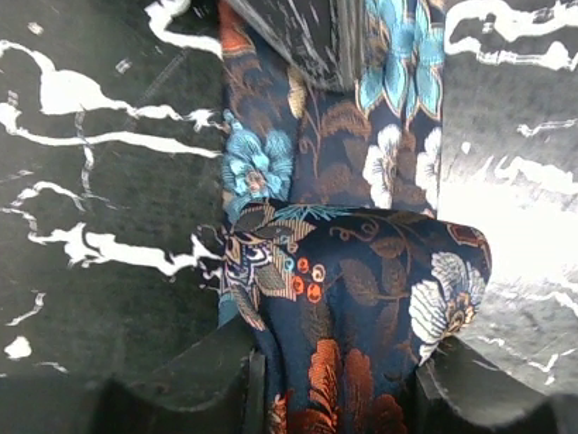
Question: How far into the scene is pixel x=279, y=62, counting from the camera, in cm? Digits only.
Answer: 17.3

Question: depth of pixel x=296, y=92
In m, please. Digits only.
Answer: 0.173

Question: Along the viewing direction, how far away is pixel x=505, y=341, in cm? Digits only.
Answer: 16.8

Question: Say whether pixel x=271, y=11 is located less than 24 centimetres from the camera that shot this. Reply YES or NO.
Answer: YES.

